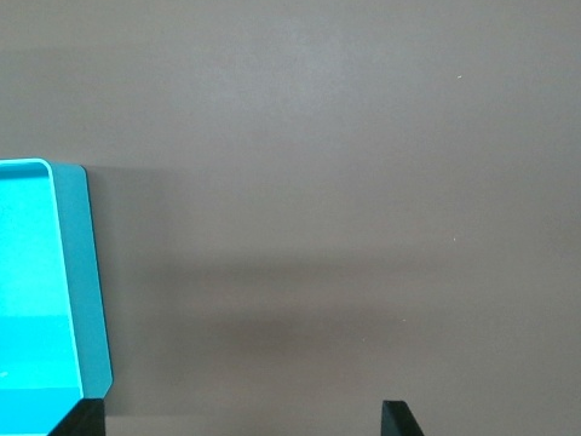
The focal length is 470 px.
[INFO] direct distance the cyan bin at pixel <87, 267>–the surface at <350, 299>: 33.1 centimeters
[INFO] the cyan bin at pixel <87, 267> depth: 56.3 centimeters
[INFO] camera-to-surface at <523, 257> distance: 59.4 centimeters
